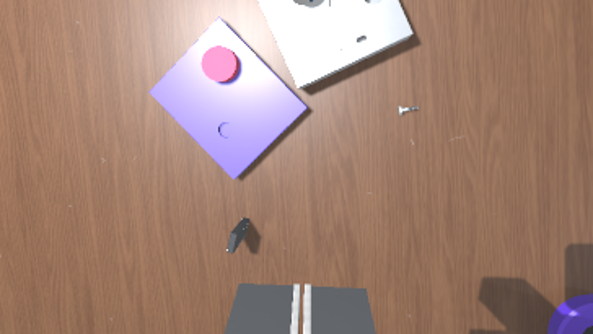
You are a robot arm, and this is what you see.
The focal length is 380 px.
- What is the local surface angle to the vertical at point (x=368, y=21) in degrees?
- ~90 deg.
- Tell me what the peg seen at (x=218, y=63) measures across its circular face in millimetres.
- ~39 millimeters.
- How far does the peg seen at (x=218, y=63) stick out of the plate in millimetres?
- ~14 millimeters.
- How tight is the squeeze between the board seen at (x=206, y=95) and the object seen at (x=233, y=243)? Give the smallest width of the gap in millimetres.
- ~50 millimeters.
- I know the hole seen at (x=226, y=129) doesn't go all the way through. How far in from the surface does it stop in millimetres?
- ~4 millimeters.
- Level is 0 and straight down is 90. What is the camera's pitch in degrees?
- ~78 deg.
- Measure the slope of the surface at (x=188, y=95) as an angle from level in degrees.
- ~0 deg.
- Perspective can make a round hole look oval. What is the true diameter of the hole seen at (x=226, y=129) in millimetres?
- ~18 millimeters.
